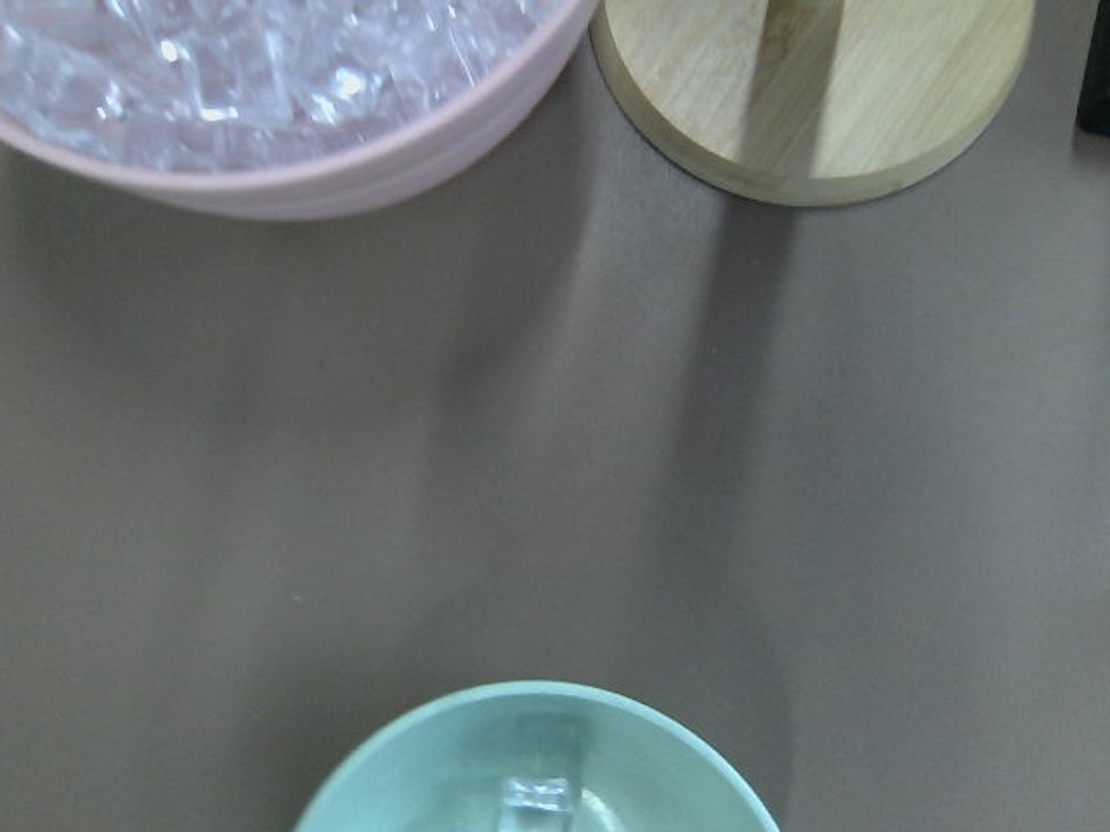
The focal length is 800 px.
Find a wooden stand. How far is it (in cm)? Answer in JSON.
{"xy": [791, 103], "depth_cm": 26.8}
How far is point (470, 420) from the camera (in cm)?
26.9
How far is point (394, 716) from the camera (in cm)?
25.9
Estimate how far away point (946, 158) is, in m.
0.271
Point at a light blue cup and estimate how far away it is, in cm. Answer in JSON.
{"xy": [434, 770], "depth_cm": 23.7}
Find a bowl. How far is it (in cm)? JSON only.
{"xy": [384, 172], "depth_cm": 19.1}
